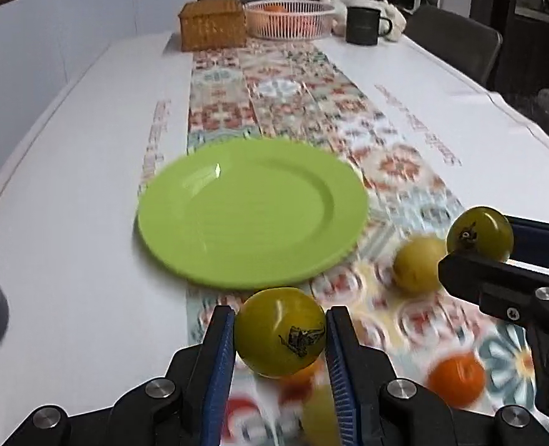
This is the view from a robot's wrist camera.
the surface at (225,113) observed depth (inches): 21.8
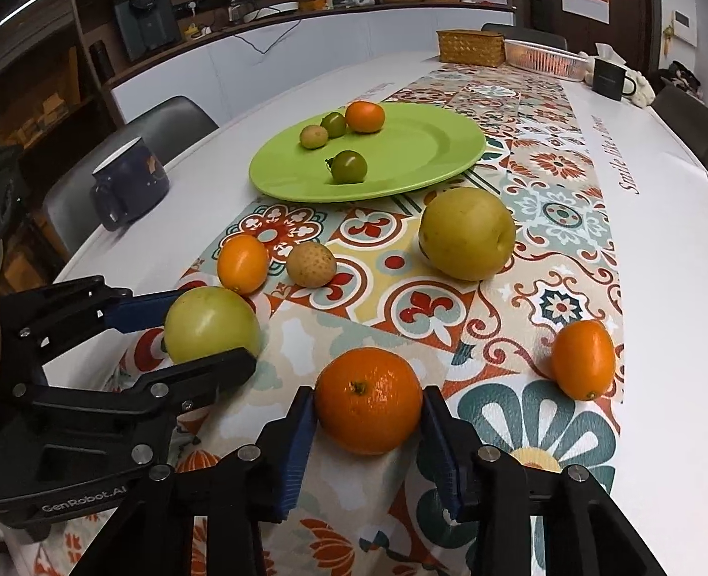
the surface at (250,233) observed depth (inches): 9.0
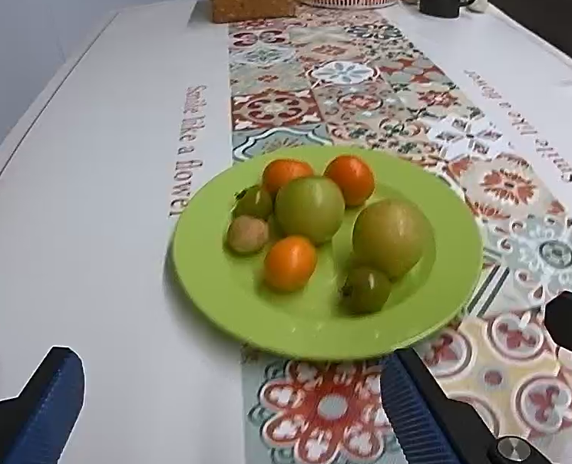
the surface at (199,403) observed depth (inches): 9.9
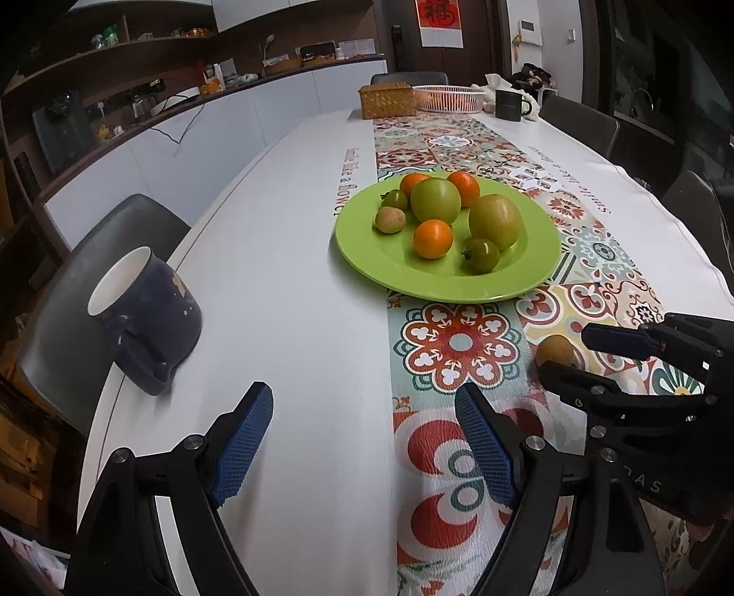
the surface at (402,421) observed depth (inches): 6.1
